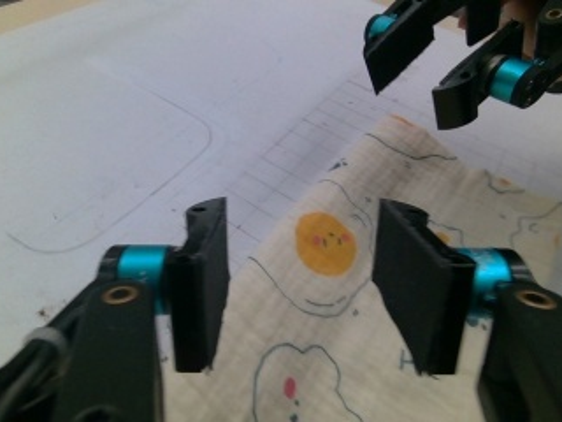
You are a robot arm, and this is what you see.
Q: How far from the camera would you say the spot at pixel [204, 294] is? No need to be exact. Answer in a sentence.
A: Its depth is about 8 centimetres.
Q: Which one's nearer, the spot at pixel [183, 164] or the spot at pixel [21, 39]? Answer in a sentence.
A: I'd say the spot at pixel [183, 164].
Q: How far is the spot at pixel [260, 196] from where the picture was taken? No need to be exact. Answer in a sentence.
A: I'd estimate 24 centimetres.
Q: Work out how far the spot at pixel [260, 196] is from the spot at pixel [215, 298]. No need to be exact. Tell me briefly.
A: approx 16 centimetres
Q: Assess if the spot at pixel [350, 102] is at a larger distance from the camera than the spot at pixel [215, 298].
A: yes
